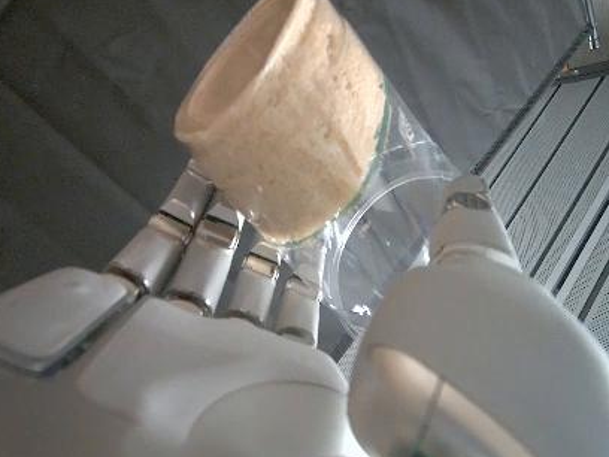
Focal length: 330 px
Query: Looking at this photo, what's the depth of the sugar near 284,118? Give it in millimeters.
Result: 82 mm
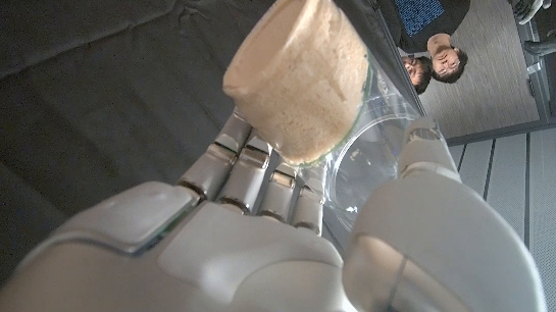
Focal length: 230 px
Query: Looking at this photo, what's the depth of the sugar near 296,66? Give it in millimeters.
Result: 80 mm
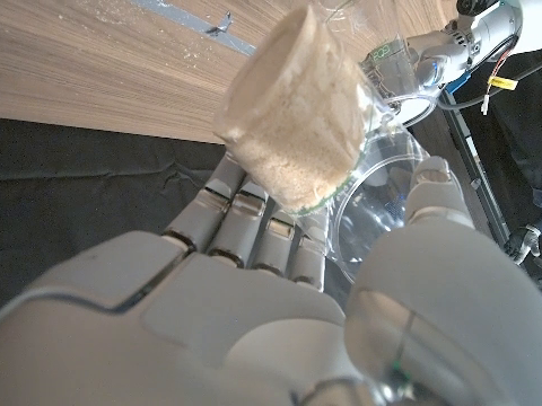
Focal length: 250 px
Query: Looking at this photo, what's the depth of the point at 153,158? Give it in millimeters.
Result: 544 mm
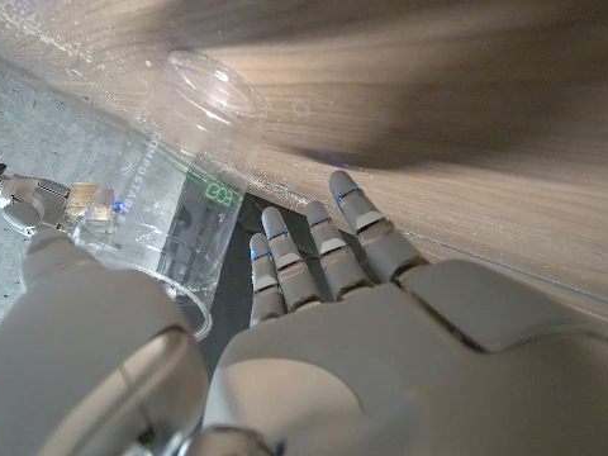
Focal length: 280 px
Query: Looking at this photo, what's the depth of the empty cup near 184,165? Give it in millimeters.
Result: 132 mm
